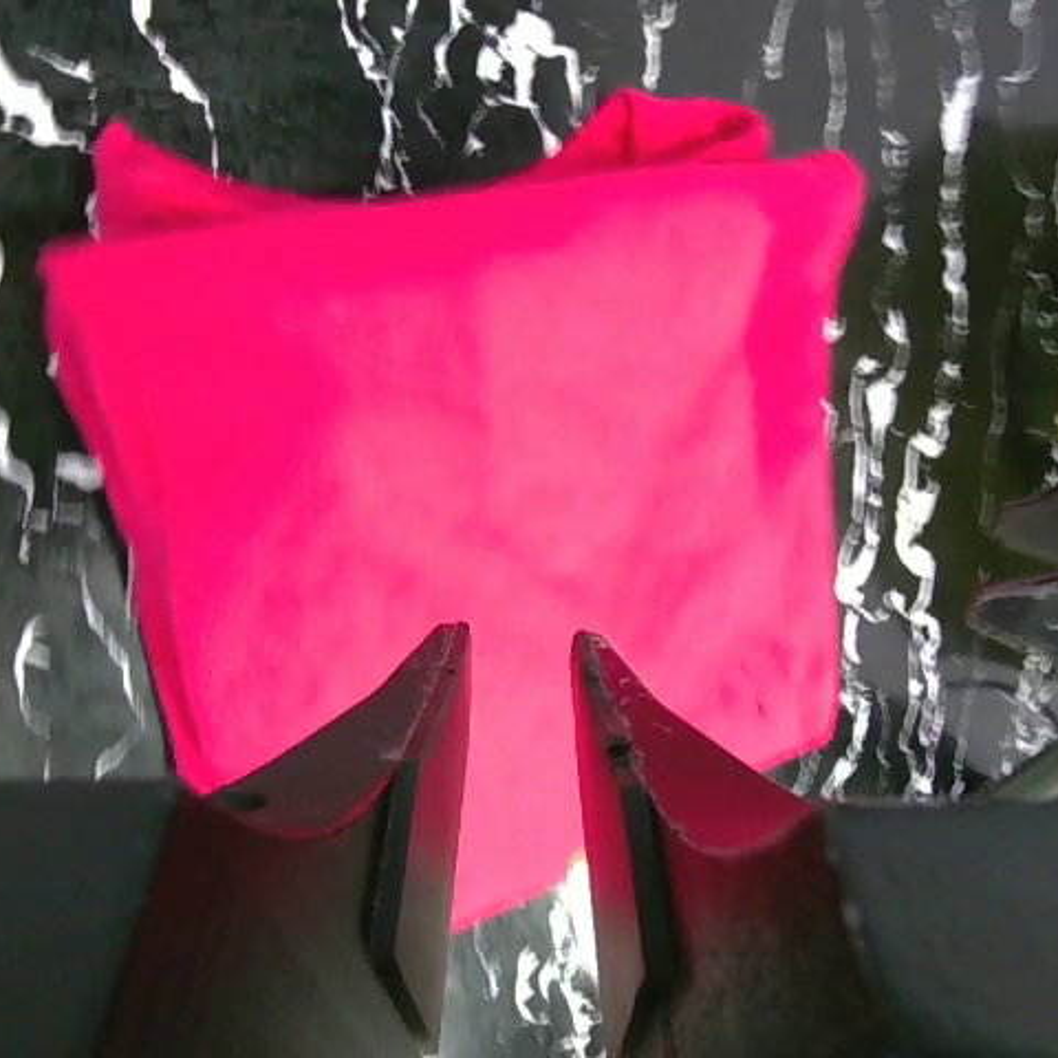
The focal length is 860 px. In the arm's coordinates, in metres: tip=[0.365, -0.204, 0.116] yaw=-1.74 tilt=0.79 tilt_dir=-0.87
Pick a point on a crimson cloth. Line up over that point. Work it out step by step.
Crimson cloth: at (516, 406)
Going straight down, the gripper lands at: (354, 540)
Gap right in the image ≈ 0.044 m
Gap up in the image ≈ 0.031 m
Image right, in the arm's axes = (cos(yaw), sin(yaw)) = (cos(-1.74), sin(-1.74)) = (-0.168, -0.986)
Image up, in the arm's axes = (-sin(yaw), cos(yaw)) = (0.986, -0.168)
Move = gap right × image right + gap up × image up = 0.044 × (-0.168, -0.986) + 0.031 × (0.986, -0.168) = (0.023, -0.049) m
Goal = tip + move = (0.365, -0.204) + (0.023, -0.049) = (0.388, -0.253) m
Distance to move = √(0.023² + (-0.049)²) = 0.054 m
Already lined up (within 0.02 m)? 0.054 ≥ 0.02, so no
